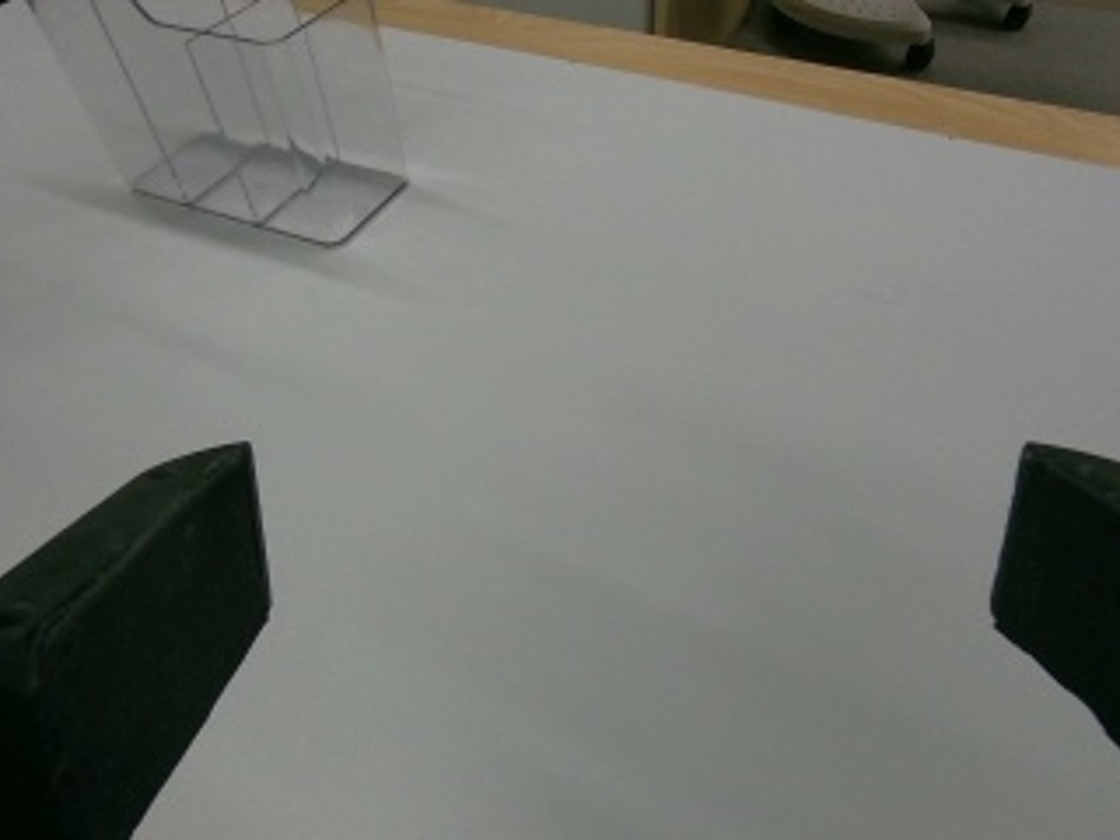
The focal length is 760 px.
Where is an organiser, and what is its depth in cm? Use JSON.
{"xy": [232, 89], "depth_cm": 27.6}
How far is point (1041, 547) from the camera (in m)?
0.084
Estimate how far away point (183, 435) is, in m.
0.254
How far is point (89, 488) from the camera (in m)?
0.241
